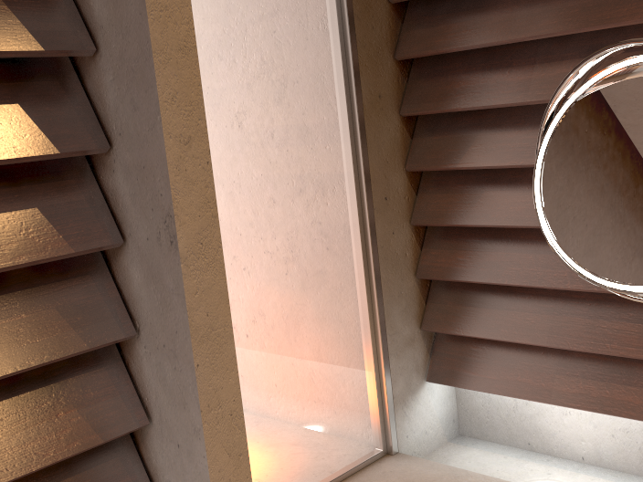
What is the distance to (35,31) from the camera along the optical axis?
1.53 metres

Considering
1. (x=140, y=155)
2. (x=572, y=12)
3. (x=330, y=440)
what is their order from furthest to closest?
(x=330, y=440)
(x=572, y=12)
(x=140, y=155)

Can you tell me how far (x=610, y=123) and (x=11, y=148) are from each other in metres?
1.21

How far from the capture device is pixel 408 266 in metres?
2.80

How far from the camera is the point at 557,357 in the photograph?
2.56 metres

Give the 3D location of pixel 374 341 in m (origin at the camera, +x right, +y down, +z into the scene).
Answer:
(0.18, 0.34, 2.73)

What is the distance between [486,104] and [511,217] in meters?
0.36

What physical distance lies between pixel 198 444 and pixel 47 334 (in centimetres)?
35

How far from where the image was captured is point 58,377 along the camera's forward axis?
1.65m

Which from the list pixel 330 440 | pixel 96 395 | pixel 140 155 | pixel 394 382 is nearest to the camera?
pixel 140 155

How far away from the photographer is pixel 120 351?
1758 millimetres

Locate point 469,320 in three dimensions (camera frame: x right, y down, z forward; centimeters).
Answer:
(50, 27, 272)

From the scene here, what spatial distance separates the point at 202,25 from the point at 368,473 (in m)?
1.50

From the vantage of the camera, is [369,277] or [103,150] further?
[369,277]

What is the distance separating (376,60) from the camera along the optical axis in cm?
266

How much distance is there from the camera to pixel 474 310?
2718 millimetres

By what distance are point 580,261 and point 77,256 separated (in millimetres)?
1308

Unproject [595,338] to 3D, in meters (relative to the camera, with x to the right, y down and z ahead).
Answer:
(0.82, 0.29, 2.39)

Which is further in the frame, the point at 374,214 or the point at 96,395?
the point at 374,214

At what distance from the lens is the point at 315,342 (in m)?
2.54

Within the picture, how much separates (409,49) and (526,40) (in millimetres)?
442

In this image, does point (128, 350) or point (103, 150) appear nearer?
point (103, 150)

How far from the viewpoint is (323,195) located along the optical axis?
2545 mm
